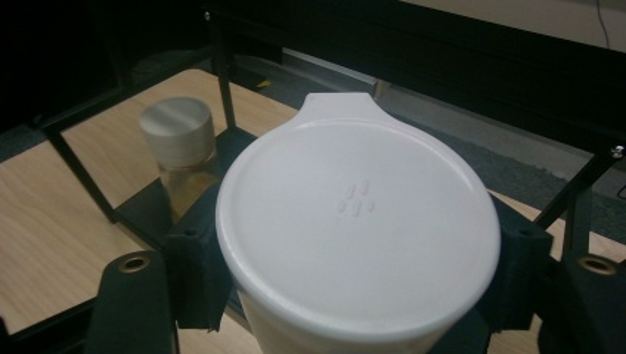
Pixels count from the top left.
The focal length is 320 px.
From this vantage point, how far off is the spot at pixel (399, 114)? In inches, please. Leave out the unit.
67.6
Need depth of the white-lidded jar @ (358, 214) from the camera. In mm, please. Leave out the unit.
70
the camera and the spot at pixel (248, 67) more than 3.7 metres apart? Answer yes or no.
No
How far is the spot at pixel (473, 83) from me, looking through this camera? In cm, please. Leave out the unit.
23.4
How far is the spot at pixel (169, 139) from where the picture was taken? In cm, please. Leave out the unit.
25.4
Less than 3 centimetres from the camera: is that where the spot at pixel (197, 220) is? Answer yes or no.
No
